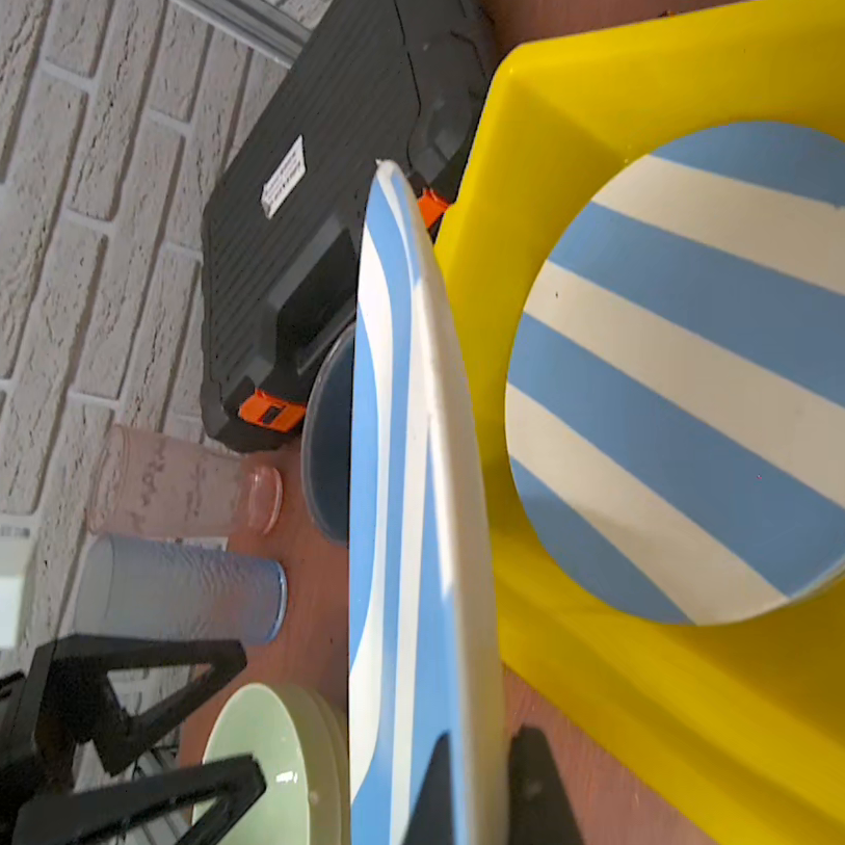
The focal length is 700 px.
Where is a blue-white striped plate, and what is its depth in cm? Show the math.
Location: (733, 340)
Edges: (659, 620), (805, 128)
Size in pixels = sqrt((805 - 659)^2 + (620 - 128)^2) = 513 px
Actual size ≈ 19.2 cm
Distance from the camera = focal length * actual size / size in pixels = 700 * 19.2 / 513 = 26.2 cm
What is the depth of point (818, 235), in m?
0.270
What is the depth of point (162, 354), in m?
0.732
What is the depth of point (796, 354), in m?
0.265
